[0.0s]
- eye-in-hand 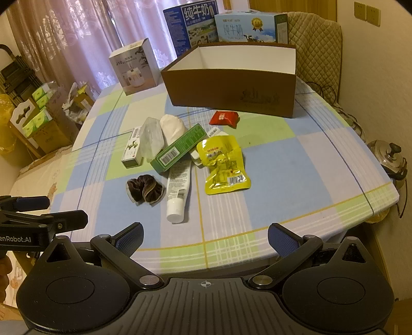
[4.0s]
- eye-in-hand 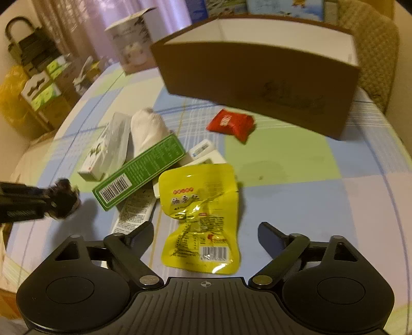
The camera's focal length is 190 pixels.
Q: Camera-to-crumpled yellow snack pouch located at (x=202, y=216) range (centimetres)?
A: 17.7 centimetres
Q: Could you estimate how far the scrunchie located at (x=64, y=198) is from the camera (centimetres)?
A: 19.6 centimetres
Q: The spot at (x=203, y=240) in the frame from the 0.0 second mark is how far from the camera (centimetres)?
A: 28.2 centimetres
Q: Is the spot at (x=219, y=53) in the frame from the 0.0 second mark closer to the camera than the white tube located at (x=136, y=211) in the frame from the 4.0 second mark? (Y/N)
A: N
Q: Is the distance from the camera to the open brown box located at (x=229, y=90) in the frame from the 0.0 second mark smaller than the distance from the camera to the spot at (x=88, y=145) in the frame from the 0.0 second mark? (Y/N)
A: Y
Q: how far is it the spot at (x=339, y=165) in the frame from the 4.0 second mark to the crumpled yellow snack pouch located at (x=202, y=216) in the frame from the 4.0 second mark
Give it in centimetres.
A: 18.4 centimetres
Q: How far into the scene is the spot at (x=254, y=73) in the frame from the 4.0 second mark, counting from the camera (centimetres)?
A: 22.6 centimetres
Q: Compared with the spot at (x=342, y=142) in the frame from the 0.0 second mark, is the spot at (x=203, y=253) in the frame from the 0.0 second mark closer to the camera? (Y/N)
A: Y
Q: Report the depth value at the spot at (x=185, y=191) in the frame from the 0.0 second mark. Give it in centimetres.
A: 32.8 centimetres
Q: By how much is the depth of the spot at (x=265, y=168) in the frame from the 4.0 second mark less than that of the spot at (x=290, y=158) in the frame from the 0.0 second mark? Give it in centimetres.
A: 11.6 centimetres
